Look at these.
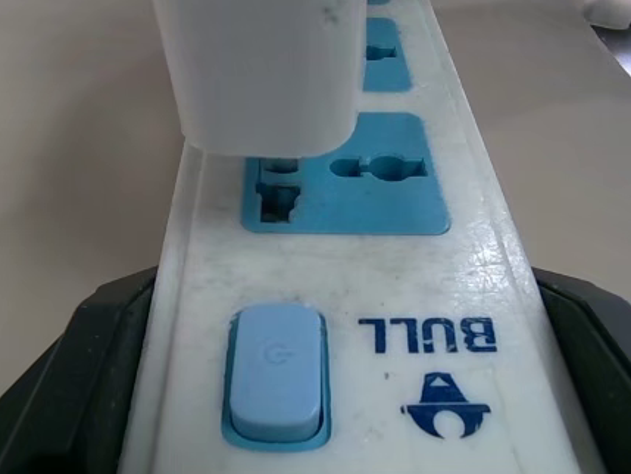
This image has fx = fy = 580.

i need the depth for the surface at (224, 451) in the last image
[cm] Close to 6.7 cm.
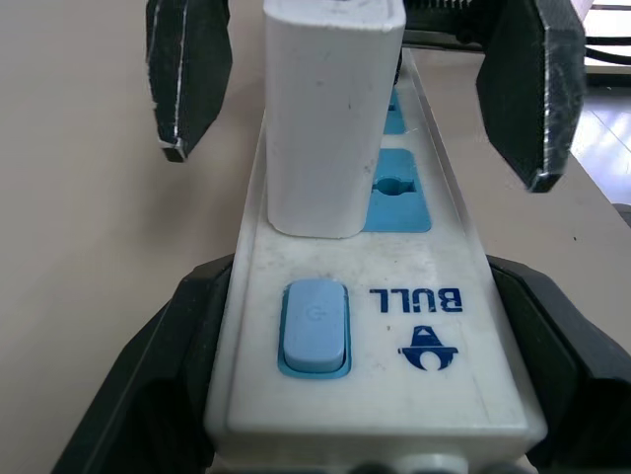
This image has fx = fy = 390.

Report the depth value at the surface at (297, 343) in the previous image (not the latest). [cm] Close to 7.4 cm.
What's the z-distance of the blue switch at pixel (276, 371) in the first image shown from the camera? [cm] 7.1 cm, roughly.
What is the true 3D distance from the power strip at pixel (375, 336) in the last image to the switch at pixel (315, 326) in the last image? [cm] Around 1.2 cm.
